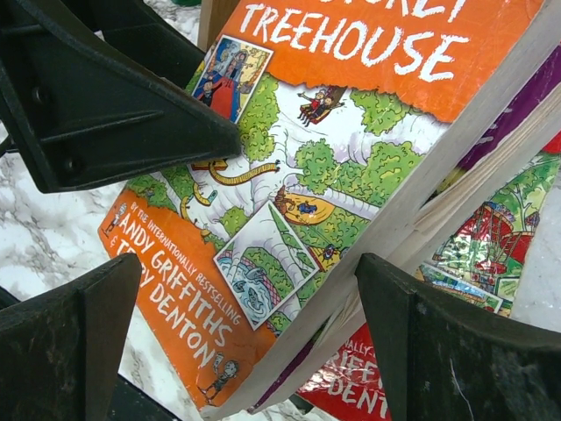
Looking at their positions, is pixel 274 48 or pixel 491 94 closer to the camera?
pixel 491 94

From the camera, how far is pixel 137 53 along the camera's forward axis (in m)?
0.20

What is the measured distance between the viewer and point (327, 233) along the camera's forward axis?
139mm

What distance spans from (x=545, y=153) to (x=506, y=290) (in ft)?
0.19

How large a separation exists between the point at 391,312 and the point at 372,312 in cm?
1.9

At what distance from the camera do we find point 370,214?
0.13m

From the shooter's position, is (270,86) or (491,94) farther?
(270,86)

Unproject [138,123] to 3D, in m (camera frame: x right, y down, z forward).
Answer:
(-0.059, -0.036, 0.154)

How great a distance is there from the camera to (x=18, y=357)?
72 millimetres

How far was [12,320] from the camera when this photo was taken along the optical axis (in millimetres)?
78

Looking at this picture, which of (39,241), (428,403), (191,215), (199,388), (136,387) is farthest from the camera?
(39,241)

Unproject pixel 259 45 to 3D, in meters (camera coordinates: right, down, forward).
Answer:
(-0.010, -0.076, 0.173)

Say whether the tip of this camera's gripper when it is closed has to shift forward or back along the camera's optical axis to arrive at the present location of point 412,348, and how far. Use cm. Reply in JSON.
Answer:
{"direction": "back", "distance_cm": 5.3}

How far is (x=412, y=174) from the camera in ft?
0.42

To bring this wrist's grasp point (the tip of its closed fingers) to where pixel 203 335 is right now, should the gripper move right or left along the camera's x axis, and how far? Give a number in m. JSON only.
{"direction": "left", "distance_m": 0.019}

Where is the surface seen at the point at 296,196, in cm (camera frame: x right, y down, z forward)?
(0.6, -0.6, 14.9)

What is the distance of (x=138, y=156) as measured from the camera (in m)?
0.16

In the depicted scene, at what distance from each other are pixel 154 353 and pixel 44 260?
0.642 ft

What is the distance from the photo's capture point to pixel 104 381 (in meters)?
0.11

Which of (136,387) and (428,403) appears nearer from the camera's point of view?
(428,403)

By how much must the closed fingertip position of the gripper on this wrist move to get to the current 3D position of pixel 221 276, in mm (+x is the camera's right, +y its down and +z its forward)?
(-11, 9, 11)

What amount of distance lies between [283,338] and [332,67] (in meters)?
0.11

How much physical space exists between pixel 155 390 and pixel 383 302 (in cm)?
33.9

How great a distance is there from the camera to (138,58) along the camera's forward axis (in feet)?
0.68

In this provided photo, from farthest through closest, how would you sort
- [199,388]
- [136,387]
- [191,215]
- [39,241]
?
[39,241] → [136,387] → [191,215] → [199,388]

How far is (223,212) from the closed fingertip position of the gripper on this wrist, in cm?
2.8
